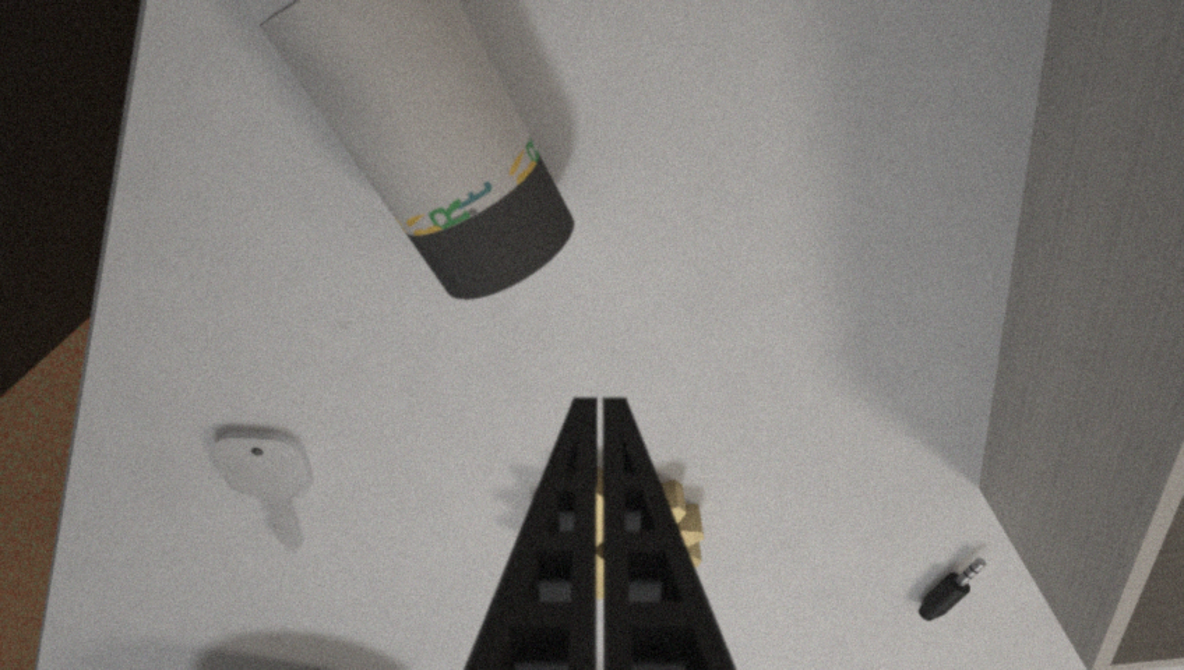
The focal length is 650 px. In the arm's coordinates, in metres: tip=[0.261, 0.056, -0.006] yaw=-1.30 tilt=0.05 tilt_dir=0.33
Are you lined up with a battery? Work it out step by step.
Battery: pixel (429, 134)
Going straight down, the gripper lands at: (600, 222)
Error right in the image: about -0.030 m
Error up in the image: about 0.033 m
Image right, in the arm's axes = (cos(yaw), sin(yaw)) = (cos(-1.30), sin(-1.30)) = (0.267, -0.964)
Image up, in the arm's axes = (-sin(yaw), cos(yaw)) = (0.964, 0.267)
Move = error right * image right + error up * image up = -0.030 * (0.267, -0.964) + 0.033 * (0.964, 0.267) = (0.024, 0.038) m
New position = tip + move = (0.261, 0.056) + (0.024, 0.038) = (0.285, 0.094) m
Distance to move = sqrt(0.024^2 + 0.038^2) = 0.045 m
Lined up (within 0.02 m)? 0.045 >= 0.02, so no
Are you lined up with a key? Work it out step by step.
Key: pixel (268, 475)
Going straight down, the gripper lands at: (600, 222)
Error right in the image: about -0.108 m
Error up in the image: about -0.088 m
Image right, in the arm's axes = (cos(yaw), sin(yaw)) = (cos(-1.30), sin(-1.30)) = (0.267, -0.964)
Image up, in the arm's axes = (-sin(yaw), cos(yaw)) = (0.964, 0.267)
Move = error right * image right + error up * image up = -0.108 * (0.267, -0.964) + (-0.088) * (0.964, 0.267) = (-0.114, 0.081) m
New position = tip + move = (0.261, 0.056) + (-0.114, 0.081) = (0.147, 0.137) m
Distance to move = sqrt((-0.114)^2 + 0.081^2) = 0.140 m
Lined up (within 0.02 m)? 0.140 >= 0.02, so no
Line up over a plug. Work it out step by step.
Plug: pixel (950, 592)
Going straight down, the gripper lands at: (600, 222)
Error right in the image: about 0.129 m
Error up in the image: about -0.146 m
Image right, in the arm's axes = (cos(yaw), sin(yaw)) = (cos(-1.30), sin(-1.30)) = (0.267, -0.964)
Image up, in the arm's axes = (-sin(yaw), cos(yaw)) = (0.964, 0.267)
Move = error right * image right + error up * image up = 0.129 * (0.267, -0.964) + (-0.146) * (0.964, 0.267) = (-0.106, -0.163) m
New position = tip + move = (0.261, 0.056) + (-0.106, -0.163) = (0.155, -0.107) m
Distance to move = sqrt((-0.106)^2 + (-0.163)^2) = 0.194 m
Lined up already (within 0.02 m)? 0.194 >= 0.02, so no
